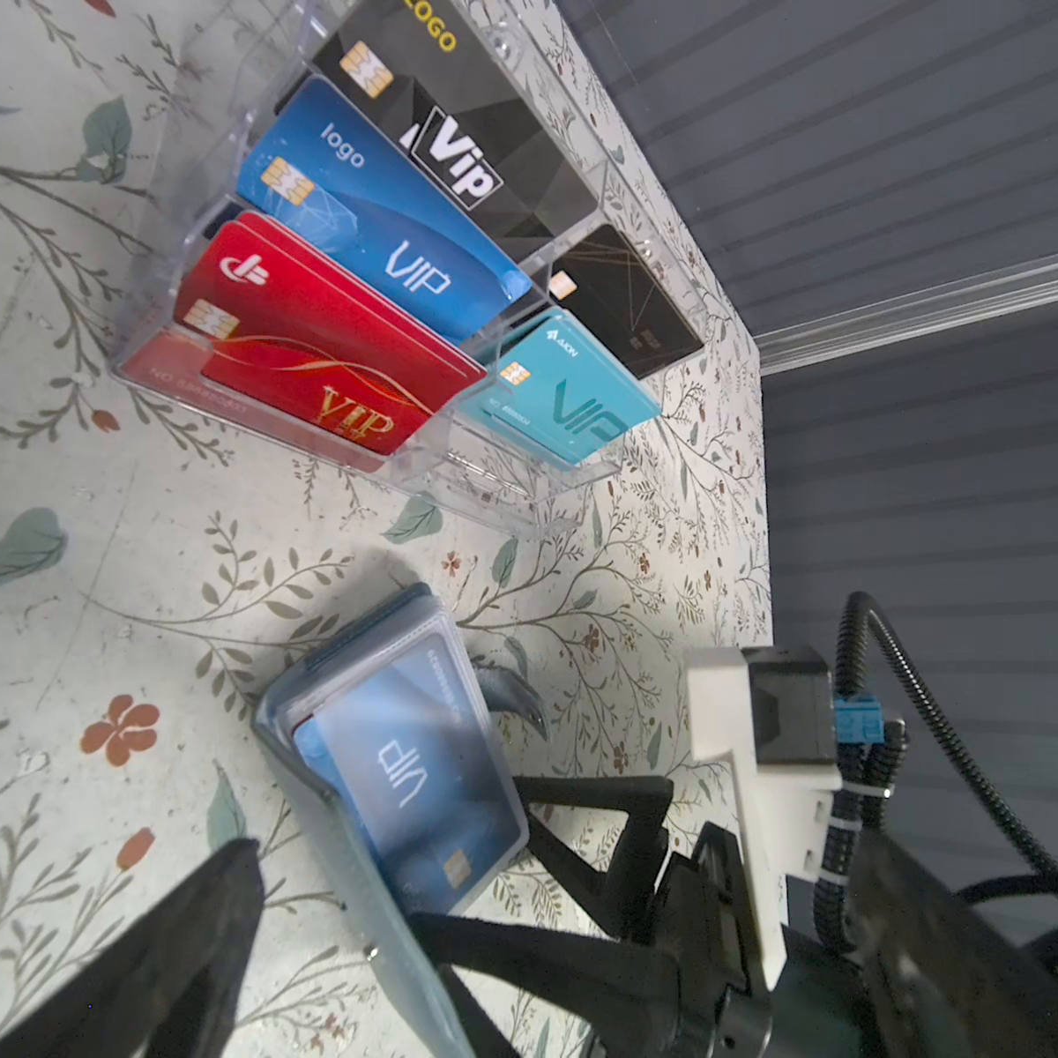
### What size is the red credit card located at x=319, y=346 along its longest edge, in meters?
0.083 meters.

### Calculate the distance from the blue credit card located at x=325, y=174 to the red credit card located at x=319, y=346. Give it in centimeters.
Best guess: 4.3 centimeters.

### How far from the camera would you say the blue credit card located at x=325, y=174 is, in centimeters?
Depth: 15.6 centimeters.

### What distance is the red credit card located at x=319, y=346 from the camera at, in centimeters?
Depth: 17.8 centimeters.

